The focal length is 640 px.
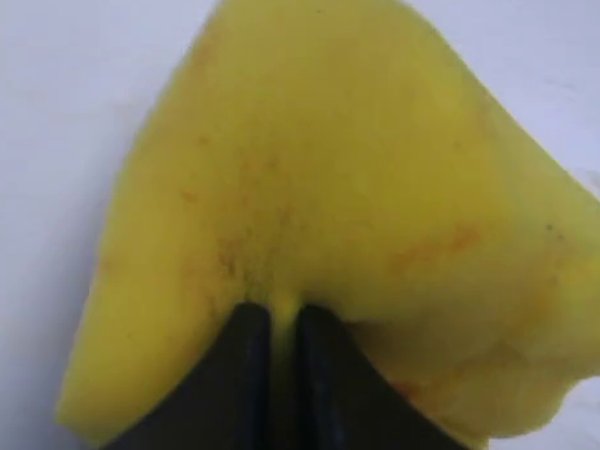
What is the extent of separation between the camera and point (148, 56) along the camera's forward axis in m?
0.193

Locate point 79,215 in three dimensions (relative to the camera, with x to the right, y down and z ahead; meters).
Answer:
(-0.063, -0.003, 0.180)

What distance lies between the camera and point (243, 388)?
0.280ft

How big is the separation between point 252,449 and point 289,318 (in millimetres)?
44

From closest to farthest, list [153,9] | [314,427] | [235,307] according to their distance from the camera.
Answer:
[314,427] < [235,307] < [153,9]

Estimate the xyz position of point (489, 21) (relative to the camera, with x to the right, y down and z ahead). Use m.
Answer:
(0.059, -0.064, 0.201)

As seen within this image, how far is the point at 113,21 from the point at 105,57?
12 millimetres

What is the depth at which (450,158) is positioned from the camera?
143mm

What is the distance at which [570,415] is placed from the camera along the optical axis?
0.571 ft

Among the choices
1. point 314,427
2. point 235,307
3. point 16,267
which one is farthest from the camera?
point 16,267

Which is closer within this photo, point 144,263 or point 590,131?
point 144,263

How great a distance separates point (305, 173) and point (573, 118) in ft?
0.341

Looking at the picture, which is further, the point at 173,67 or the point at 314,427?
the point at 173,67

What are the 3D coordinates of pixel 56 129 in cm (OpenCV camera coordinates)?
(-7.2, -2.8, 18.6)

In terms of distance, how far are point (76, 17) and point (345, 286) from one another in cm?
12.8

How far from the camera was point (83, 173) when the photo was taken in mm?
183

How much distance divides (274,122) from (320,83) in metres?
0.014

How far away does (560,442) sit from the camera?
173 mm

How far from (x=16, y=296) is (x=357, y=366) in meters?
0.118

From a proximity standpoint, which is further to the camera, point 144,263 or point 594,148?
point 594,148

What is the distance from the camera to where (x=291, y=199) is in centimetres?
13.1

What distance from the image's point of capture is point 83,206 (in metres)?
0.181

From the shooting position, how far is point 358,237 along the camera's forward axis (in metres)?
0.131
